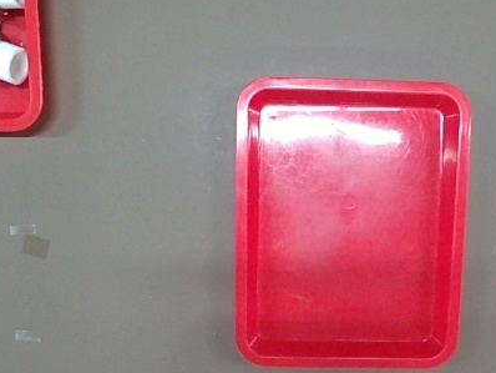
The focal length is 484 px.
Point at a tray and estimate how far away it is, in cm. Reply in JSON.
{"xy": [349, 222], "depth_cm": 58.1}
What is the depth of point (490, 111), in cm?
56.9
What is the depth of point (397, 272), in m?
0.590
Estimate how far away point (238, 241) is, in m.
0.552
